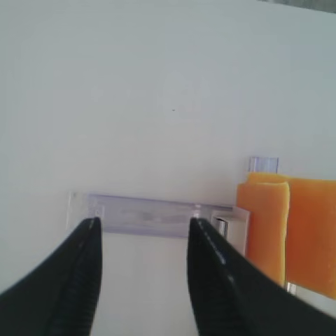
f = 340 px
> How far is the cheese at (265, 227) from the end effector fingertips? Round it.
~0.16 metres
